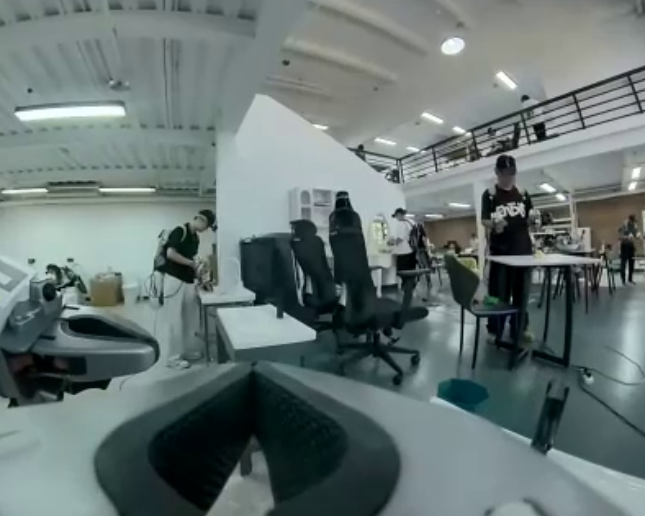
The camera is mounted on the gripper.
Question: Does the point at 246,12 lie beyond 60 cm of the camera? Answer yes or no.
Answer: Yes.

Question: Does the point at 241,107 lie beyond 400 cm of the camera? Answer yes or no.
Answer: No.

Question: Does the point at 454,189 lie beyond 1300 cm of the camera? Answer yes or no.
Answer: No.

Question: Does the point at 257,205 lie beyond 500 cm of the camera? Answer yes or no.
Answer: No.

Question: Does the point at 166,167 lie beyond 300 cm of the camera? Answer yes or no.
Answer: Yes.

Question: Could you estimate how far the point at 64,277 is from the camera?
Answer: 337.7 cm.

